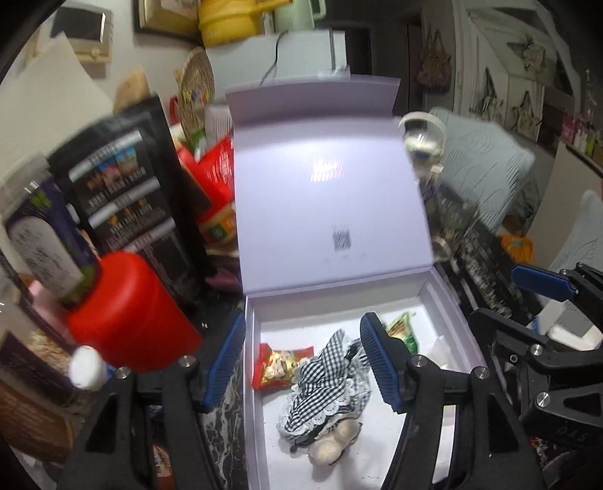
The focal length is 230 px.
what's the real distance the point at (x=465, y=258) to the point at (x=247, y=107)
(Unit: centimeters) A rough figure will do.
Roughly 41 cm
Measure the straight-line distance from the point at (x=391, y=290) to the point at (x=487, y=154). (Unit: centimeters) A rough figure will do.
Roughly 50 cm
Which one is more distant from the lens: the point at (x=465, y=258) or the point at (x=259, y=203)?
The point at (x=465, y=258)
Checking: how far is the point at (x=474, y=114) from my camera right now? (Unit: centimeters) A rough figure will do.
Roughly 117 cm
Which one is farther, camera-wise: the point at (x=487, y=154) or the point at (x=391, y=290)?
The point at (x=487, y=154)
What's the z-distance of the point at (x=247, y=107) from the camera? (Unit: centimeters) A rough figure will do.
Roughly 24 cm
